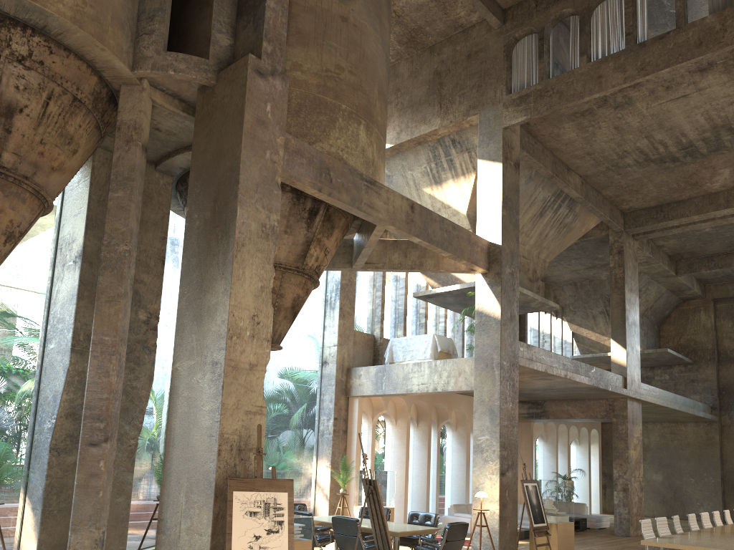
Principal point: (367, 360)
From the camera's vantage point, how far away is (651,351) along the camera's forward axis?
76.5ft

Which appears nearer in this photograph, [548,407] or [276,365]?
[548,407]

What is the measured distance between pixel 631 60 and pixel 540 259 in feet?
23.6

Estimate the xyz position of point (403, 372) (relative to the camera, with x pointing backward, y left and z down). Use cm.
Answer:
(-1458, -84, 28)

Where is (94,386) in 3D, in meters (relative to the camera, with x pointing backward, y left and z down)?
(-7.37, 3.18, 0.31)

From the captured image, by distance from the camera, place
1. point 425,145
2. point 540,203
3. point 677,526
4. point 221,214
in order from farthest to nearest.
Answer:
point 540,203, point 425,145, point 677,526, point 221,214

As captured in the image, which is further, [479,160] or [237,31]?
[479,160]

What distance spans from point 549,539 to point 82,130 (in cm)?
1045

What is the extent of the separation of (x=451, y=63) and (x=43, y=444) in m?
11.7

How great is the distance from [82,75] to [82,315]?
3.34 metres

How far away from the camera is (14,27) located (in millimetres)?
6860

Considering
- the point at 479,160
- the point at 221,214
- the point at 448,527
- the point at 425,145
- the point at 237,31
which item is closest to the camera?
the point at 221,214

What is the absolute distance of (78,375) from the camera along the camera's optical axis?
9.22m

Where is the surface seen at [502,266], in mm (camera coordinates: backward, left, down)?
(-12779, -2755, -1910)

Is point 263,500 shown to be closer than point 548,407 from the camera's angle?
Yes

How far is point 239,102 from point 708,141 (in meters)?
11.9

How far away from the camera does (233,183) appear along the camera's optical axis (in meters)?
7.29

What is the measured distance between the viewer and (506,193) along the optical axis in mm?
13114

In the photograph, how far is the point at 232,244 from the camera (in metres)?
7.11

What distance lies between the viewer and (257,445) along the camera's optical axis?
267 inches

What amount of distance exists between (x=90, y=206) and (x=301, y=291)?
3.52m

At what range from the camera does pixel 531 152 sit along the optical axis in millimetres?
14508

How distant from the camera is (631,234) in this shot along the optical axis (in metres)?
19.1
